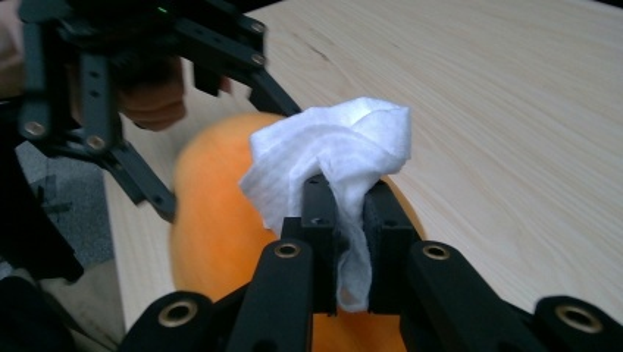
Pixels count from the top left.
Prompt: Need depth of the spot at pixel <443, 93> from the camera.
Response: Approximately 0.316m

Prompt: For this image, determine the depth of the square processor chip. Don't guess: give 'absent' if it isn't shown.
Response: absent

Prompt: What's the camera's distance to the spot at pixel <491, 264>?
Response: Approximately 0.200m

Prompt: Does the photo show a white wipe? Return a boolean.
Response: True

